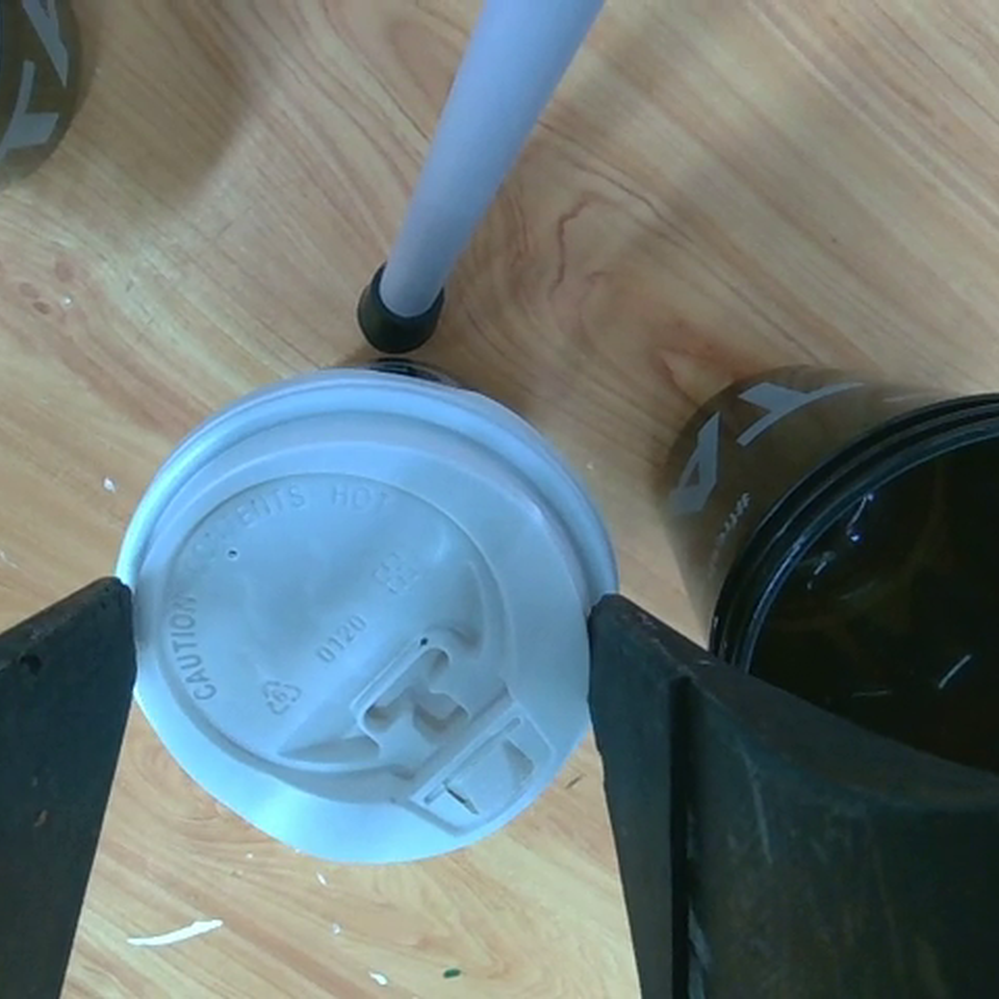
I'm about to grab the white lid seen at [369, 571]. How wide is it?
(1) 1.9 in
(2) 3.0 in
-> (2) 3.0 in
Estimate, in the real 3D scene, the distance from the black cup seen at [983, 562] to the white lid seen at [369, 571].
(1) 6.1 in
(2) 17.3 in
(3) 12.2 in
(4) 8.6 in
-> (1) 6.1 in
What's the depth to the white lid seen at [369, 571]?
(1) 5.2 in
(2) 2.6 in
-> (1) 5.2 in
